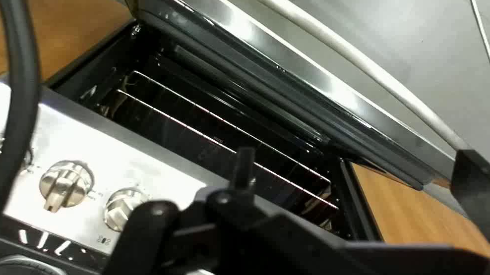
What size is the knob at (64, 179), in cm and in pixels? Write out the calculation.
Physical span ≈ 5.3 cm
Opposite edges: (59, 161), (73, 206)
Span in the image = √((73 − 59)² + (206 − 161)²) = 47 px
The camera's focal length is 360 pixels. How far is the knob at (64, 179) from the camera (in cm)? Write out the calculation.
Depth = focal length × physical span ÷ span in the image = 360 × 5.3 ÷ 47 = 40.6 cm
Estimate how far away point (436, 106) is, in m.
1.475
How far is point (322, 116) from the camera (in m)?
0.585
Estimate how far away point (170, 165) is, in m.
0.426
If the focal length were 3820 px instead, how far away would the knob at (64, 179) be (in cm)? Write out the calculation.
Depth = focal length × physical span ÷ span in the image = 3820 × 5.3 ÷ 47 = 430.8 cm
